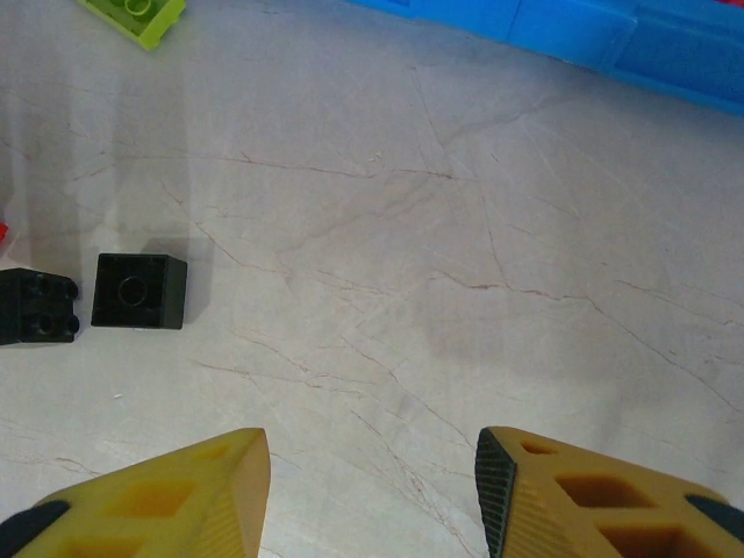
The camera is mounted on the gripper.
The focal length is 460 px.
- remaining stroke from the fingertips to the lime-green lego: 19 centimeters.
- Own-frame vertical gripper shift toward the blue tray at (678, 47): Up.
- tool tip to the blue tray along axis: 12 centimeters.
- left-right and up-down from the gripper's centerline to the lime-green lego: 11 centimeters to the left, 9 centimeters up.
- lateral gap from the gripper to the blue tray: 11 centimeters to the right.
